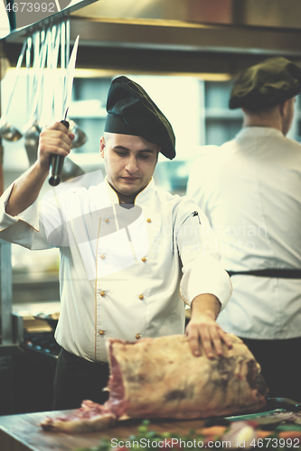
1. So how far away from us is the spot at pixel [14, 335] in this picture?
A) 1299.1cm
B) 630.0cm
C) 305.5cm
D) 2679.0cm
C
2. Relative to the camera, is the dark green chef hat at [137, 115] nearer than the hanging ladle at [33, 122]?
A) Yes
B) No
A
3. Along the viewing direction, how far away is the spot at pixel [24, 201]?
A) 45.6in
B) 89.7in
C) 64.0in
B
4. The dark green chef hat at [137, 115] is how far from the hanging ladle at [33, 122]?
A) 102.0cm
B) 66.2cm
B
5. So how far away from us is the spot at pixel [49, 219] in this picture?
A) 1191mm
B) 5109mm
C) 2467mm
C
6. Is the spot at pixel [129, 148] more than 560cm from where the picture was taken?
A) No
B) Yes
A
